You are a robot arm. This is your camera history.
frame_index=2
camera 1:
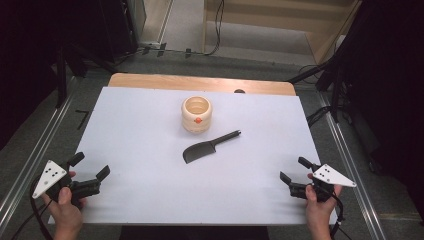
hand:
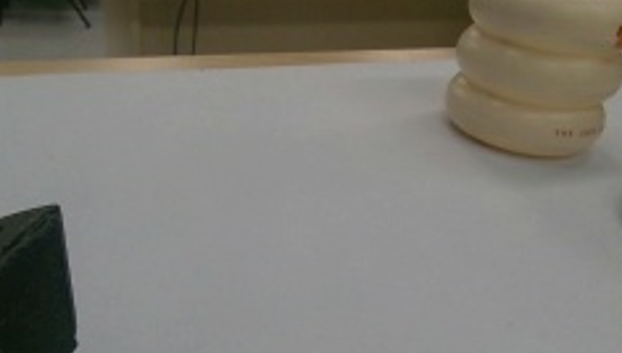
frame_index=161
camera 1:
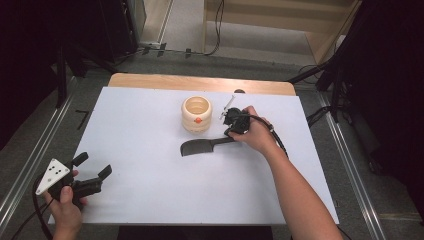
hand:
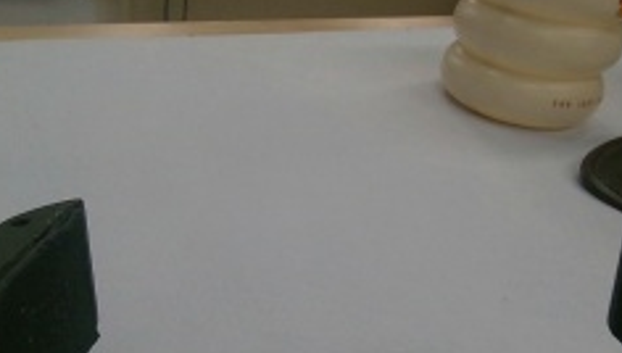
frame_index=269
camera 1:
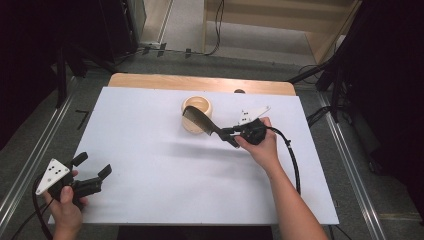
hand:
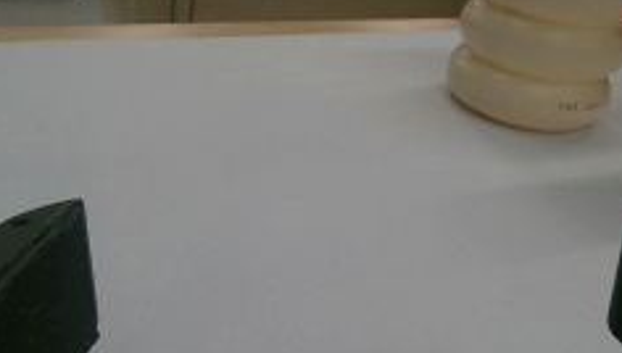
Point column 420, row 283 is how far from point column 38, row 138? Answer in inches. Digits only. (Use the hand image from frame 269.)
7.8
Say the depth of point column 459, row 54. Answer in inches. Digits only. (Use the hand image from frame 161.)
14.6
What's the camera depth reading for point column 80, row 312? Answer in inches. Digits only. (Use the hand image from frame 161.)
3.4
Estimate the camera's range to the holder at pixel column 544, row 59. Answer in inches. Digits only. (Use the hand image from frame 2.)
13.3
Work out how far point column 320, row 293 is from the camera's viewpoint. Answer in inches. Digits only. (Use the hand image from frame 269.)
8.2
